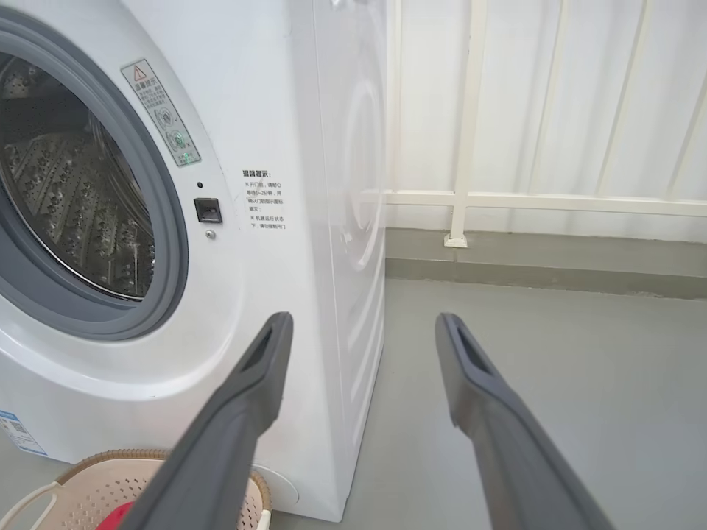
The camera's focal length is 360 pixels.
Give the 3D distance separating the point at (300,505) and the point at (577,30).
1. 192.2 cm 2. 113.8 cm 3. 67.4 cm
2
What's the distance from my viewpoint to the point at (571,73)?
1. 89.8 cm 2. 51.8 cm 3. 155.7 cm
1
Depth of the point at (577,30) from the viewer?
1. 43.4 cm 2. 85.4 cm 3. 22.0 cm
2
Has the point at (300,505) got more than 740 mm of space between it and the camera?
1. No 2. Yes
1
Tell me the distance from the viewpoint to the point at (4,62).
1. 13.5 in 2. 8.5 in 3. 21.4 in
1
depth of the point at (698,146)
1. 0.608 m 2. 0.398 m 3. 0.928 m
3
